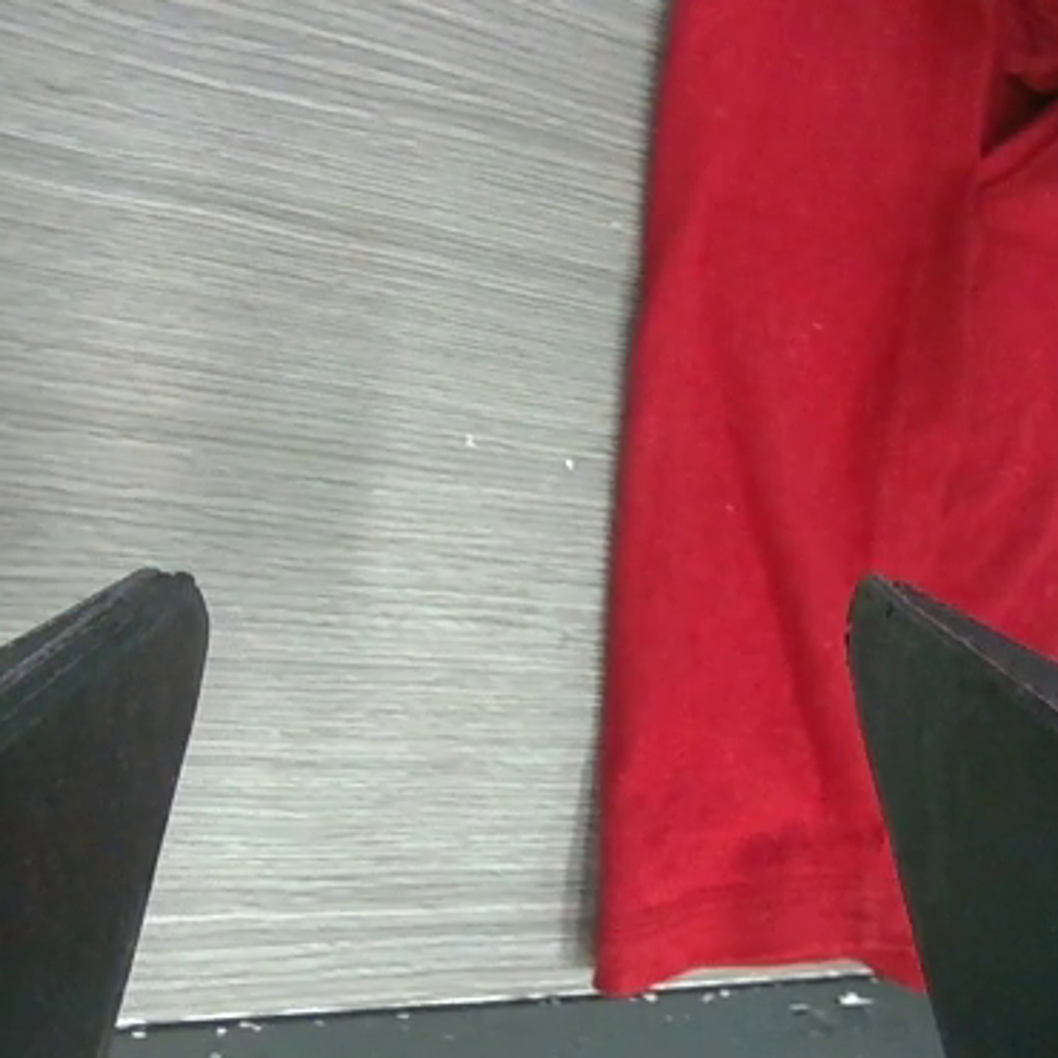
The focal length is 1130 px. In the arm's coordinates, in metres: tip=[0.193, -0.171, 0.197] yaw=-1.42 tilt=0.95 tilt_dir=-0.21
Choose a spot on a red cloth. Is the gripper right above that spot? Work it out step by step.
Red cloth: at (910, 178)
Going straight down, the gripper lands at: (233, 531)
Error right in the picture ≈ 0.233 m
Error up in the picture ≈ 0.121 m
Picture right, in the arm's axes = (cos(yaw), sin(yaw)) = (cos(-1.42), sin(-1.42)) = (0.150, -0.989)
Picture up, in the arm's axes = (-sin(yaw), cos(yaw)) = (0.989, 0.150)
Move = error right × picture right + error up × picture up = 0.233 × (0.150, -0.989) + 0.121 × (0.989, 0.150) = (0.155, -0.212) m
Goal = tip + move = (0.193, -0.171) + (0.155, -0.212) = (0.348, -0.383) m
Length of the move = √(0.155² + (-0.212)²) = 0.263 m
Lined up (within 0.02 m)? 0.263 ≥ 0.02, so no
